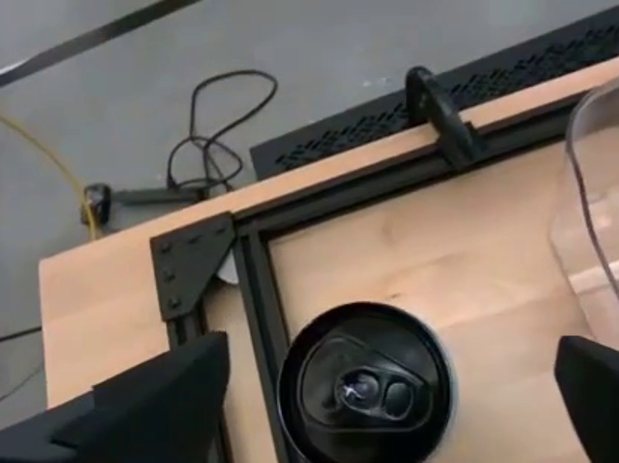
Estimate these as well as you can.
> If this were one lens of a stereo pair, which would show the larger disparity between left and right images: the silver-blue soda can at (364, 393) or the black frame rail at (249, 301)?
(A) the black frame rail (B) the silver-blue soda can
B
> Suppose the black frame rail at (249, 301) and the silver-blue soda can at (364, 393) were shifted, keeping their distances from the camera, so it looked straight through both. Which would be at the back, the silver-blue soda can at (364, 393) or the black frame rail at (249, 301)?
(A) the black frame rail (B) the silver-blue soda can
A
> Suppose a pointer is wrongly resting on the black frame rail at (249, 301) instead of the silver-blue soda can at (364, 393). To fix it, should it slide left or right in the picture?
(A) right (B) left
A
> For a viewer looking at a mirror reflection of this photo, which item sits on the right-hand side, the silver-blue soda can at (364, 393) or the black frame rail at (249, 301)?
(A) the black frame rail (B) the silver-blue soda can
A
